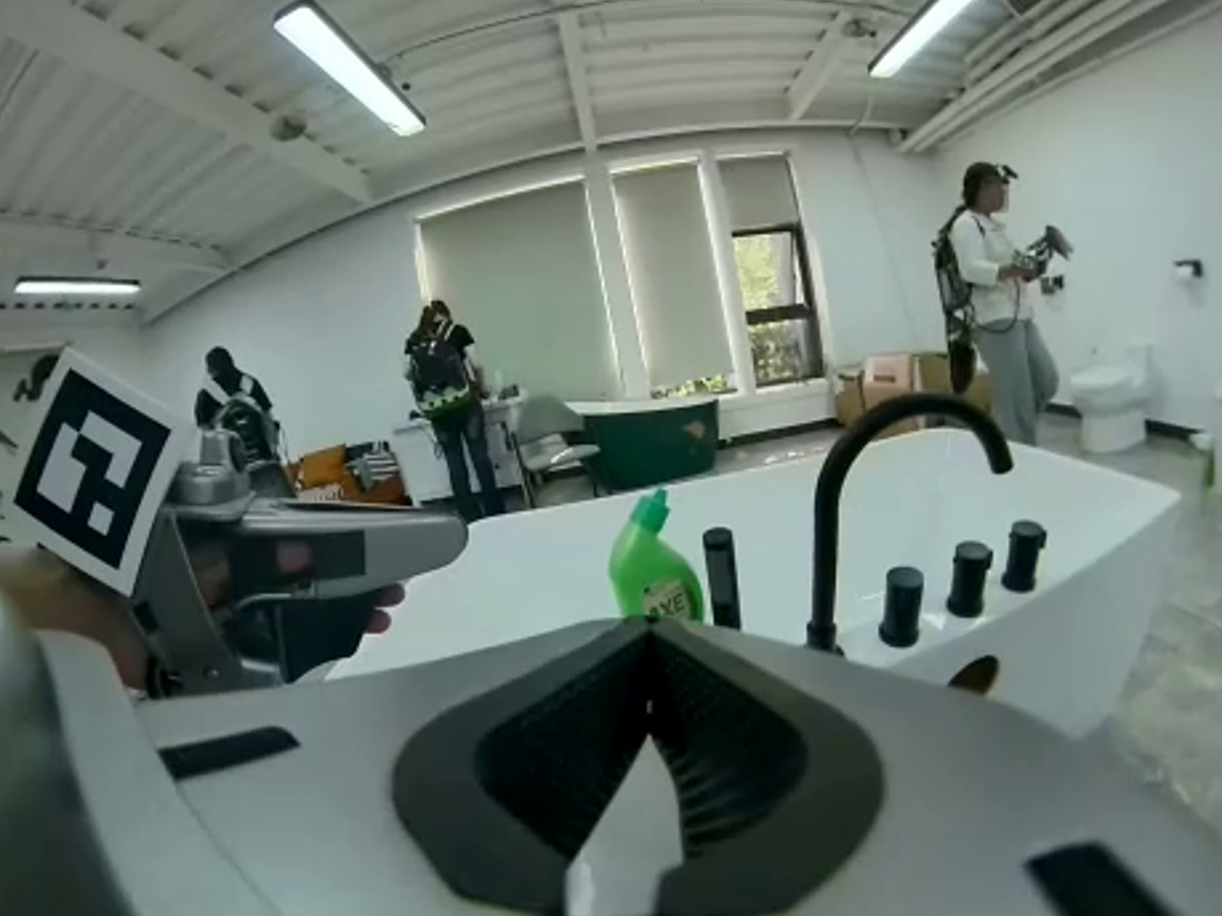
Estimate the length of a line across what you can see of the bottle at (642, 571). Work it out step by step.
Physical size ≈ 6.5 cm
Endpoints: (614, 583), (683, 555)
Size in pixels = √((683 - 614)² + (583 - 555)²) = 74 px
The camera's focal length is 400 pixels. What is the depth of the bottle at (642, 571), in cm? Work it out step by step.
Depth = focal length × physical size / size in pixels = 400 × 6.5 / 74 = 35.1 cm
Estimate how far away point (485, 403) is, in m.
2.717
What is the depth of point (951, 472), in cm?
84.4
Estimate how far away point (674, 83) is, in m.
2.384
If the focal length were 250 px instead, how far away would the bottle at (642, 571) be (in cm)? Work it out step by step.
Depth = focal length × physical size / size in pixels = 250 × 6.5 / 74 = 22.0 cm
